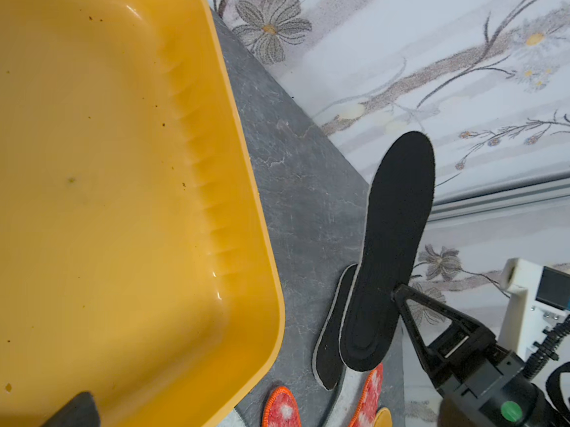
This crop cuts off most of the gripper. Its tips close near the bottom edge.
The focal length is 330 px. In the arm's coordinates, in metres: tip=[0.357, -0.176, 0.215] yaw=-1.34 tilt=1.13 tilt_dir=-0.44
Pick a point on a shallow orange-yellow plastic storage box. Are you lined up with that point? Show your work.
Shallow orange-yellow plastic storage box: pixel (27, 229)
Spot straight below the gripper: (27, 373)
Offset right in the picture ≈ -0.017 m
Offset up in the picture ≈ 0.084 m
Picture right, in the arm's axes = (cos(yaw), sin(yaw)) = (cos(-1.34), sin(-1.34)) = (0.229, -0.973)
Picture up, in the arm's axes = (-sin(yaw), cos(yaw)) = (0.973, 0.229)
Move = offset right × picture right + offset up × picture up = -0.017 × (0.229, -0.973) + 0.084 × (0.973, 0.229) = (0.078, 0.036) m
Goal = tip + move = (0.357, -0.176) + (0.078, 0.036) = (0.435, -0.140) m
Length of the move = √(0.078² + 0.036²) = 0.086 m
Lined up (within 0.02 m)? 0.086 ≥ 0.02, so no
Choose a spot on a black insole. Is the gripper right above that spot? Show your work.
Black insole: pixel (403, 183)
Spot straight below the gripper: (27, 373)
Offset right in the picture ≈ 0.229 m
Offset up in the picture ≈ 0.154 m
Picture right, in the arm's axes = (cos(yaw), sin(yaw)) = (cos(-1.34), sin(-1.34)) = (0.229, -0.973)
Picture up, in the arm's axes = (-sin(yaw), cos(yaw)) = (0.973, 0.229)
Move = offset right × picture right + offset up × picture up = 0.229 × (0.229, -0.973) + 0.154 × (0.973, 0.229) = (0.202, -0.188) m
Goal = tip + move = (0.357, -0.176) + (0.202, -0.188) = (0.559, -0.364) m
Length of the move = √(0.202² + (-0.188)²) = 0.276 m
Lined up (within 0.02 m)? 0.276 ≥ 0.02, so no
